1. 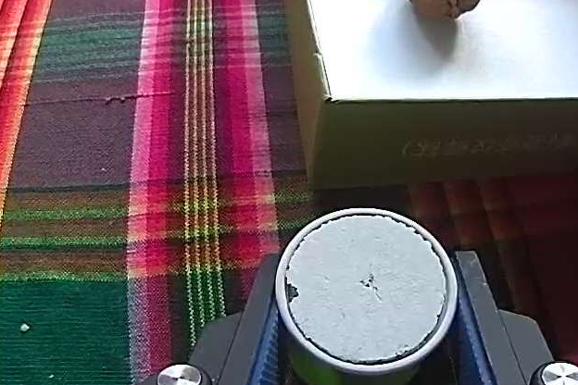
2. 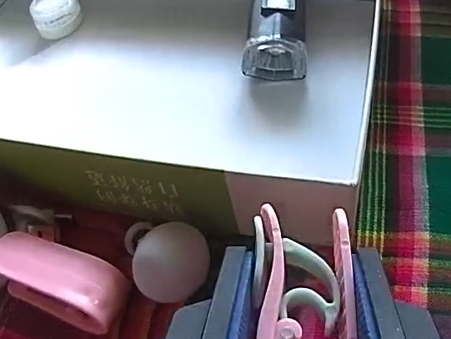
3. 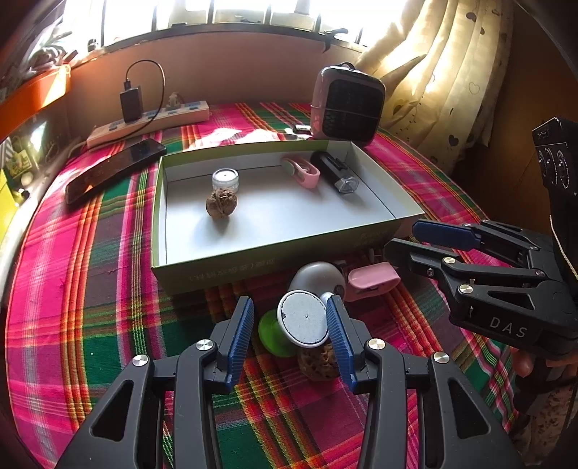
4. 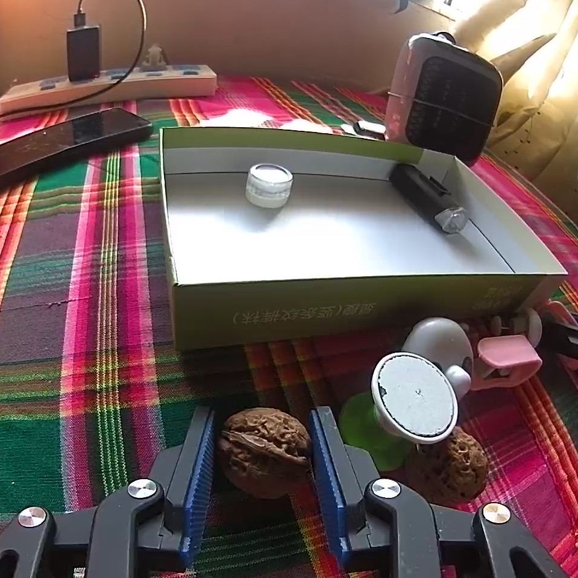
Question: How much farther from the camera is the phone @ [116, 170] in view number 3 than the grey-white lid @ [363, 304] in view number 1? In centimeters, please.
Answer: 11.2

